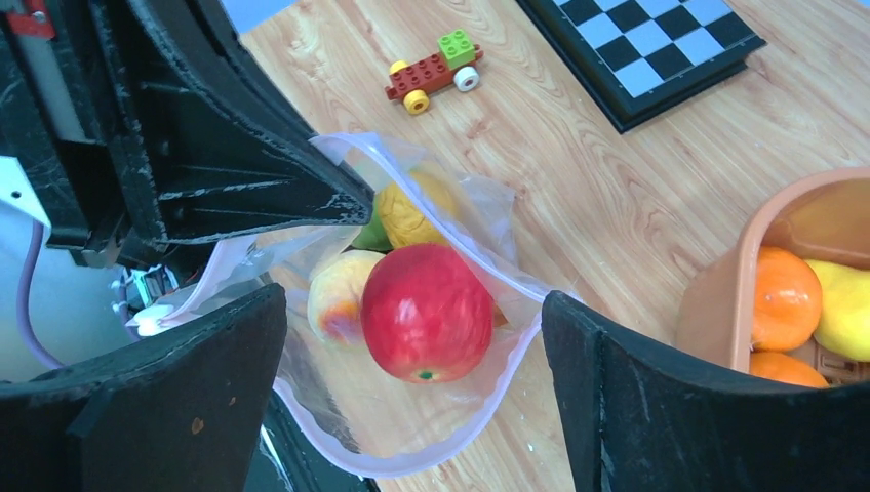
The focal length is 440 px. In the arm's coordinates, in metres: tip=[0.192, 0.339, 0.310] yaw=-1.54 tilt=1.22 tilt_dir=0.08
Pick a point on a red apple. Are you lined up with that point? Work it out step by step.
Red apple: at (427, 310)
Where the gripper would land if lowered vertically: (440, 331)
Gap right in the picture: about -0.007 m
Gap up in the picture: about 0.010 m
Picture right, in the arm's axes = (cos(yaw), sin(yaw)) = (cos(-1.54), sin(-1.54)) = (0.031, -1.000)
Picture up, in the arm's axes = (-sin(yaw), cos(yaw)) = (1.000, 0.031)
Move = gap right * picture right + gap up * picture up = -0.007 * (0.031, -1.000) + 0.010 * (1.000, 0.031) = (0.010, 0.007) m
New position = tip + move = (0.192, 0.339) + (0.010, 0.007) = (0.202, 0.346) m
Length of the move = sqrt(0.010^2 + 0.007^2) = 0.012 m
Lined up (within 0.02 m)? 0.012 < 0.02, so yes
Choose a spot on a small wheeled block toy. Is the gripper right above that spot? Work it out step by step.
Small wheeled block toy: at (418, 79)
Where the gripper would land if lowered vertically: (440, 331)
Gap right in the picture: about -0.045 m
Gap up in the picture: about 0.308 m
Picture right, in the arm's axes = (cos(yaw), sin(yaw)) = (cos(-1.54), sin(-1.54)) = (0.031, -1.000)
Picture up, in the arm's axes = (-sin(yaw), cos(yaw)) = (1.000, 0.031)
Move = gap right * picture right + gap up * picture up = -0.045 * (0.031, -1.000) + 0.308 * (1.000, 0.031) = (0.307, 0.055) m
New position = tip + move = (0.192, 0.339) + (0.307, 0.055) = (0.499, 0.394) m
Length of the move = sqrt(0.307^2 + 0.055^2) = 0.312 m
Lined up (within 0.02 m)? 0.312 >= 0.02, so no
